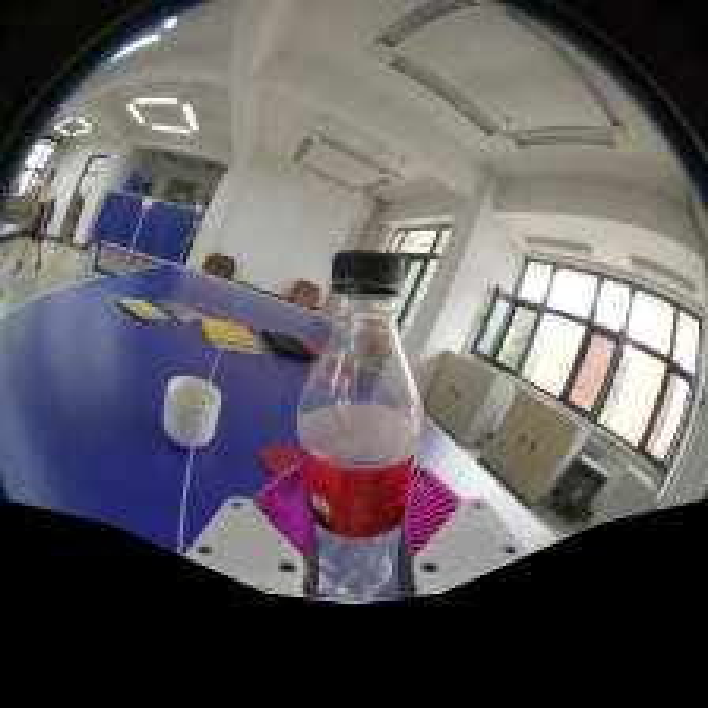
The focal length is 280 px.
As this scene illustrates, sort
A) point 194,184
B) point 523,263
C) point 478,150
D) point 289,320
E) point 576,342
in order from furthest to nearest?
point 194,184 → point 523,263 → point 576,342 → point 478,150 → point 289,320

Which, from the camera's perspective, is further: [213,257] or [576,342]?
[213,257]

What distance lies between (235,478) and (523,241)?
4540 millimetres

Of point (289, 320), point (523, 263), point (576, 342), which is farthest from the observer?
point (523, 263)

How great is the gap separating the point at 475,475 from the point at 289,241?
21.591ft

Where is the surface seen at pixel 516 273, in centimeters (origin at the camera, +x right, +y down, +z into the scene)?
(270.9, -133.2, 390.2)

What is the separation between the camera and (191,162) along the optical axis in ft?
18.951

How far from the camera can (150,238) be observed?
4652mm

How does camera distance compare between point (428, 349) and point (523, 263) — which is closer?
point (428, 349)

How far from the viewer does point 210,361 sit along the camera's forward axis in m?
0.684

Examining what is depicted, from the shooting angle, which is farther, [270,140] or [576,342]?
[270,140]

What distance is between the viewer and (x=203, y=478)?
314 millimetres

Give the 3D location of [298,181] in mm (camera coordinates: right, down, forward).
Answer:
(-1356, -4174, 5702)

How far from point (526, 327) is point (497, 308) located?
22.26 inches

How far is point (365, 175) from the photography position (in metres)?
5.148

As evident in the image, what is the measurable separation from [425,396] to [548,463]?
78.84 inches

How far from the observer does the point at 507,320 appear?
13.278ft

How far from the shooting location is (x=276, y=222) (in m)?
5.904

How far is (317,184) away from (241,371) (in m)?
6.695

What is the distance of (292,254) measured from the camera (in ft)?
20.714

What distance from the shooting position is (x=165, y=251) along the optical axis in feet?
16.182

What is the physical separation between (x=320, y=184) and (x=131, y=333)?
22.113ft

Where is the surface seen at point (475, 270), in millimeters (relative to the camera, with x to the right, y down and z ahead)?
(1639, -1121, 3372)
